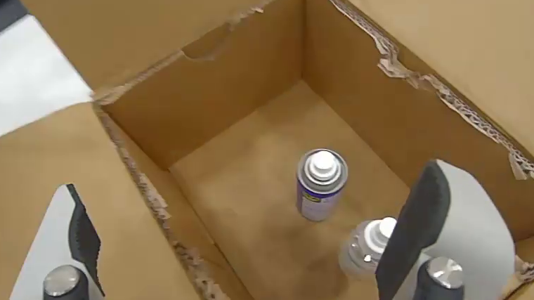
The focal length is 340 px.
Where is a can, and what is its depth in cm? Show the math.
Position in the image: (321, 185)
Edges: (296, 185), (345, 185)
Apparent span = 345 - 296 = 49 px
Actual span ≈ 4.3 cm
Depth = focal length × actual span / apparent span = 340 × 4.3 / 49 = 29.8 cm
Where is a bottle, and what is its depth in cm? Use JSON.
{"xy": [365, 248], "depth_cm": 27.3}
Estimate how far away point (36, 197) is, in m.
0.24
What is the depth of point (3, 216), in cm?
23.6
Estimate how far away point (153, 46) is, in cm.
30.4
